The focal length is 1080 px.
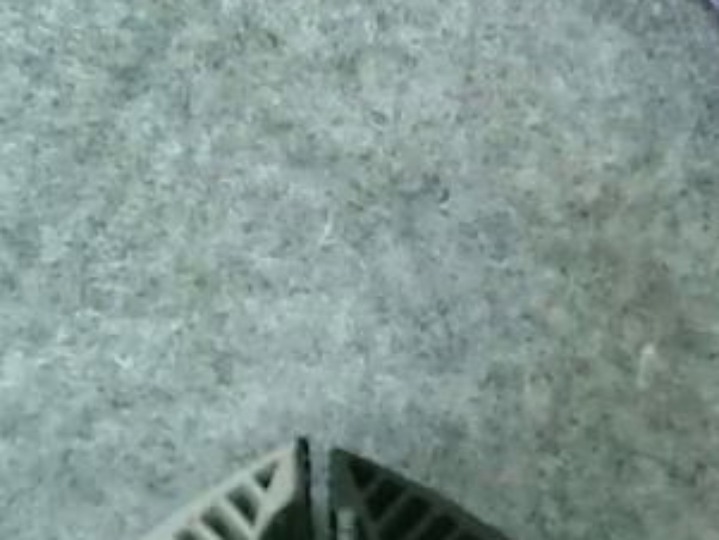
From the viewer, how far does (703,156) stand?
0.573ft

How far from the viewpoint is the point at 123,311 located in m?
0.150

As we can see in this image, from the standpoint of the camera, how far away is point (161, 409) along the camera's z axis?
14.8cm

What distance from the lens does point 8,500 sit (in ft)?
0.464

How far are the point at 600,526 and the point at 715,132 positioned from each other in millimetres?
68

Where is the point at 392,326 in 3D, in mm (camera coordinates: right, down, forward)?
(5, 8, 157)

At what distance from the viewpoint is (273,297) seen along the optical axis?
0.508 feet

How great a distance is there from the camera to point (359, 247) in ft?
0.522

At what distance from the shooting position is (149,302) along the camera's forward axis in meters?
0.151

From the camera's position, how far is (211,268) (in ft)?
0.505

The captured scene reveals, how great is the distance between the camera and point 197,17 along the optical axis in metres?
0.163

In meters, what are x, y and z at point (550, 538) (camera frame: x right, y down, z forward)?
(0.028, 0.039, 0.154)

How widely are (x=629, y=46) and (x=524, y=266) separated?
4.3 cm

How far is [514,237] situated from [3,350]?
0.075m

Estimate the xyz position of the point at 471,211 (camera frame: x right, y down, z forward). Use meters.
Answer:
(0.017, -0.009, 0.164)

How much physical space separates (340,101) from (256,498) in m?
0.067

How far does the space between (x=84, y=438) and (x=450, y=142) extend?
0.227ft

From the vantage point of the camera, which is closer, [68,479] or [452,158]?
[68,479]

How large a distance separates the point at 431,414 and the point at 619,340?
0.032 m
